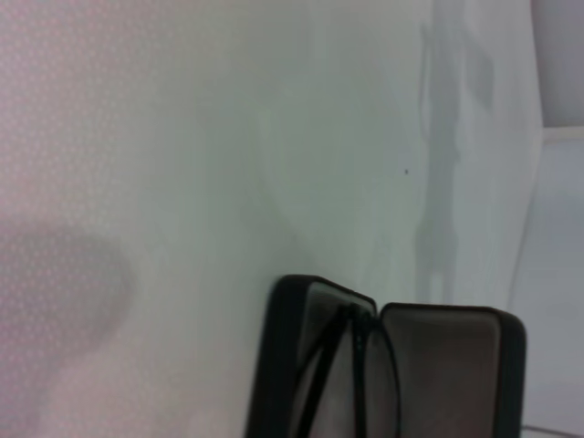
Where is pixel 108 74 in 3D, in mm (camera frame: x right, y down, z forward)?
(-44, -34, 128)

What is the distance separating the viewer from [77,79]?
121 millimetres

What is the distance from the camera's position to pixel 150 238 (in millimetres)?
140

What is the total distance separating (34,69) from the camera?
0.112 m

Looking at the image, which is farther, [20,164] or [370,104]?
[370,104]

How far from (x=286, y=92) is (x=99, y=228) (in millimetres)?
90

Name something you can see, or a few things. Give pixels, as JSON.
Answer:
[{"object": "open case", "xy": [456, 355]}]

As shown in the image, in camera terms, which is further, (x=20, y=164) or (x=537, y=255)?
(x=537, y=255)

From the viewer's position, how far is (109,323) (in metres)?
0.130

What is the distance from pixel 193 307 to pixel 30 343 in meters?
0.049

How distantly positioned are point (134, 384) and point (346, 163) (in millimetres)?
132

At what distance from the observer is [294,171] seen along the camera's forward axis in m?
0.200

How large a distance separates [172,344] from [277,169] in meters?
0.071

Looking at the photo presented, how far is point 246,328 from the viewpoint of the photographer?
7.00 inches

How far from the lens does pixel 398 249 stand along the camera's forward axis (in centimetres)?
29.3

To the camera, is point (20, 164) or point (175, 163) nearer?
point (20, 164)

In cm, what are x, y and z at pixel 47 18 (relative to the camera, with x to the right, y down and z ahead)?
(-5.1, -4.1, 11.4)

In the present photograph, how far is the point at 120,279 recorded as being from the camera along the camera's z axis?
5.22 inches
